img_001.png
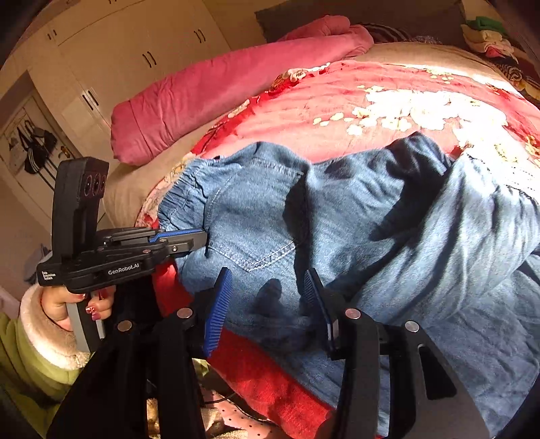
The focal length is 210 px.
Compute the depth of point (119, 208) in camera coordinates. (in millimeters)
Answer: 488mm
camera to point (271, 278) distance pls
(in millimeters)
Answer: 156mm
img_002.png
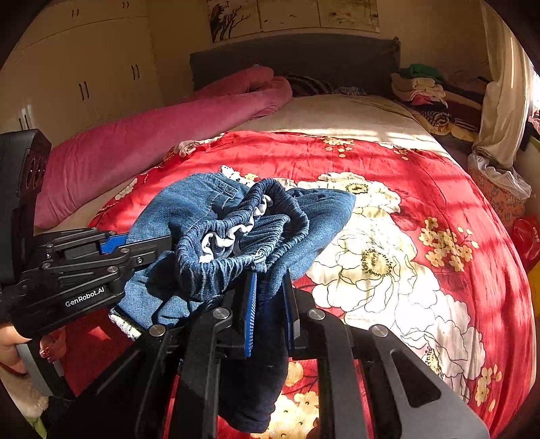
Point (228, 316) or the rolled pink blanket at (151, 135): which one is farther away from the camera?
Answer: the rolled pink blanket at (151, 135)
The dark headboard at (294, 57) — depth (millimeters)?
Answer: 1437mm
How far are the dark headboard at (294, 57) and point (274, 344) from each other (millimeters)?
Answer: 2076mm
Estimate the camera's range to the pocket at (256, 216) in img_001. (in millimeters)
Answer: 189mm
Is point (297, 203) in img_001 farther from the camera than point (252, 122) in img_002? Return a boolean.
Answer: false
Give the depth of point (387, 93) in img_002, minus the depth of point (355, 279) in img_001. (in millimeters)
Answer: 1237mm
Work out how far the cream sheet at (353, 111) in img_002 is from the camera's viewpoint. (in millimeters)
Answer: 878mm
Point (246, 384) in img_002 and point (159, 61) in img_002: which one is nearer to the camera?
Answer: point (246, 384) in img_002
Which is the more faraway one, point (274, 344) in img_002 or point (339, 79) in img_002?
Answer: point (339, 79) in img_002
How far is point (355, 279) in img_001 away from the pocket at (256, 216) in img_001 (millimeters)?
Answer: 103mm
